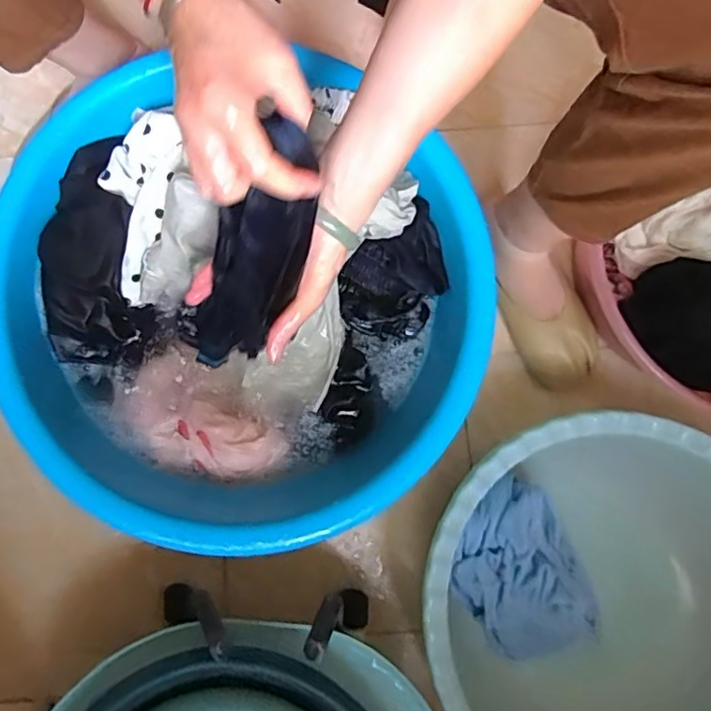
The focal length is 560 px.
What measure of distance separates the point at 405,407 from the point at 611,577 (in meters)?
0.31

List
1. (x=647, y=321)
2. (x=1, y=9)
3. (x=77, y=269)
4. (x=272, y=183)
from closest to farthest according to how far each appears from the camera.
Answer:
(x=272, y=183), (x=1, y=9), (x=77, y=269), (x=647, y=321)

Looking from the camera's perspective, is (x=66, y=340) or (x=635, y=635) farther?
(x=635, y=635)

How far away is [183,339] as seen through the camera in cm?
57.9

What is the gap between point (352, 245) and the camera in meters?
0.43

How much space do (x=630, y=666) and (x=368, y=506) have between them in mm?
350

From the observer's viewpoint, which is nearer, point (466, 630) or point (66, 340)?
point (66, 340)

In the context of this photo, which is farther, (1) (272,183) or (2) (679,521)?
(2) (679,521)

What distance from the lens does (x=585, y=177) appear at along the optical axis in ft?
1.52

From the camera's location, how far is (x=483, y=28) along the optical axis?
0.32 meters

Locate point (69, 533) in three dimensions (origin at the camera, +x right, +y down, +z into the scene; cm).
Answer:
(-34.7, 20.6, 66.7)

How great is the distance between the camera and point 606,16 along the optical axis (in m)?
0.35

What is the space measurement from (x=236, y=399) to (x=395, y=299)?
0.20 m

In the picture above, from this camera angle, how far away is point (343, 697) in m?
0.53

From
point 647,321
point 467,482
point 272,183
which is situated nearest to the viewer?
point 272,183

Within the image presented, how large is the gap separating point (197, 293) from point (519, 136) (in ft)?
1.66

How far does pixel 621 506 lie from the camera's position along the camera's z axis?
28.78 inches

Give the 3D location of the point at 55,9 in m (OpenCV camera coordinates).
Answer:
(-0.280, -0.322, 0.432)

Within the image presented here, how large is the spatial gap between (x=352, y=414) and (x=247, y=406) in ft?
0.37

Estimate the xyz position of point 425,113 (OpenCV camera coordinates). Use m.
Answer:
(0.043, -0.162, 0.357)

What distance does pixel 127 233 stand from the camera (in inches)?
21.17

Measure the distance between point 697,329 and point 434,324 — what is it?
0.28 m

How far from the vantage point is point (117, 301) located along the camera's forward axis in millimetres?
567
